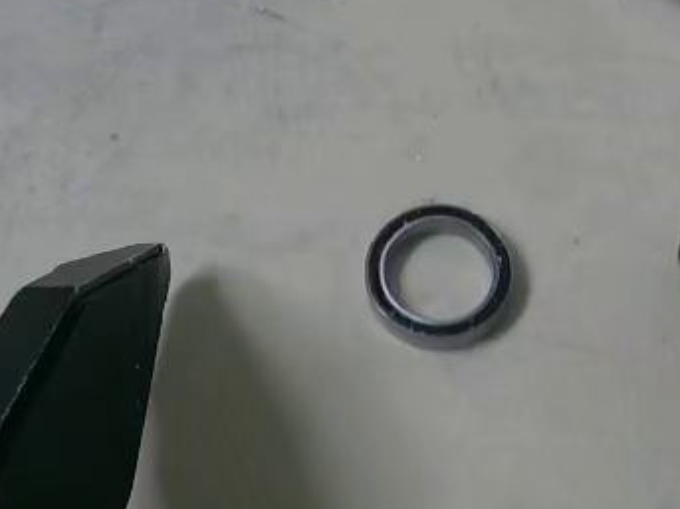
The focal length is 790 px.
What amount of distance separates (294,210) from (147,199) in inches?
0.95

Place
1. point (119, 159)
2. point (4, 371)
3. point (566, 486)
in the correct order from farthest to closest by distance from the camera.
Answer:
point (119, 159) → point (566, 486) → point (4, 371)

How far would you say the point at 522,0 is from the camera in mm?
130

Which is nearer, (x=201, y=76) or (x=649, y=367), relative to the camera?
(x=649, y=367)

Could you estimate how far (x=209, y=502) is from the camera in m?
0.098

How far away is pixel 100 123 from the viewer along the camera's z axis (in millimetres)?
130

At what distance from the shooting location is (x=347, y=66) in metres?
0.128

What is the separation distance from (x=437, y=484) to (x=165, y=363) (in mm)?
39

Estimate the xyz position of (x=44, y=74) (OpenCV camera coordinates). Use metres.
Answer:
(-0.053, -0.032, 0.137)

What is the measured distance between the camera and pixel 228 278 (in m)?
0.113

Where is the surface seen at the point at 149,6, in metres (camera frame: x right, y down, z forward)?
(-0.035, -0.046, 0.141)

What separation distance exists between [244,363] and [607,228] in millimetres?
54

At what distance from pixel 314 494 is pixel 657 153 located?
0.069m

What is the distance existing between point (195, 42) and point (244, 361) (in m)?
0.061

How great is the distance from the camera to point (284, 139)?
0.124 m

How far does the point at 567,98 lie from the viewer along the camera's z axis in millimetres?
120

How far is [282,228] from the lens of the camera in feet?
0.382

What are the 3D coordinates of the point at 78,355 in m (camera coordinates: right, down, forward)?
(-0.025, 0.009, 0.074)

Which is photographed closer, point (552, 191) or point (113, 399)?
point (113, 399)

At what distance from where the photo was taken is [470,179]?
11.5 cm

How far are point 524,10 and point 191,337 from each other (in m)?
0.077

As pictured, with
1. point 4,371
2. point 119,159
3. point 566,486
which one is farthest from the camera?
point 119,159
